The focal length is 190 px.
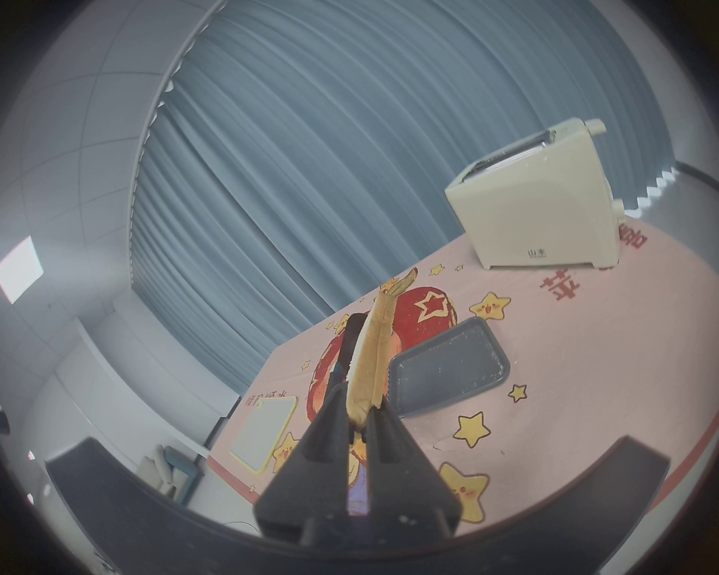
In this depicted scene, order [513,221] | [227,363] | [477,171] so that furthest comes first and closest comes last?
[227,363] > [477,171] > [513,221]

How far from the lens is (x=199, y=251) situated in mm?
1332

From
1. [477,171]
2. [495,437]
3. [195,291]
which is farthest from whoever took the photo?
[195,291]

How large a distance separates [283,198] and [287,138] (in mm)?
329

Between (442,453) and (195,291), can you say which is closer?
(442,453)

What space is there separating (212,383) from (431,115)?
425.9 cm

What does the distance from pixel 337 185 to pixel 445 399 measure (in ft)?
3.267

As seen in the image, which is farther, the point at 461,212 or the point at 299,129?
the point at 299,129

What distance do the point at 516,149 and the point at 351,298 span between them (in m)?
1.148

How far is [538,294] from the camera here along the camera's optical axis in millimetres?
199

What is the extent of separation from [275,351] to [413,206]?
0.973 metres

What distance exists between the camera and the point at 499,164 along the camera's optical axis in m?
0.187

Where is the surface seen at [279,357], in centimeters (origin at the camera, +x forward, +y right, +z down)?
(74.1, -32.8, 29.0)

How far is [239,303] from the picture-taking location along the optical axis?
5.093 feet

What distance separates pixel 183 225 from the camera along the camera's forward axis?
4.058 feet

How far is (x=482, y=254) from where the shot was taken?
0.294 metres

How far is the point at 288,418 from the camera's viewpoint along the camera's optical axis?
1.178ft

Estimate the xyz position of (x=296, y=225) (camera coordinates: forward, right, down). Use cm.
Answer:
(106.3, -36.2, -35.8)

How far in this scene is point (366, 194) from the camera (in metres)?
0.916

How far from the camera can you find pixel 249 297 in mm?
1483

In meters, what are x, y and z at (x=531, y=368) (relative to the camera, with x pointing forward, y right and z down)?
(0.149, 0.175, 0.083)

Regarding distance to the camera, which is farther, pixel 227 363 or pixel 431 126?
pixel 227 363

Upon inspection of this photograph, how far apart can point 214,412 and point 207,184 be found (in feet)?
11.621
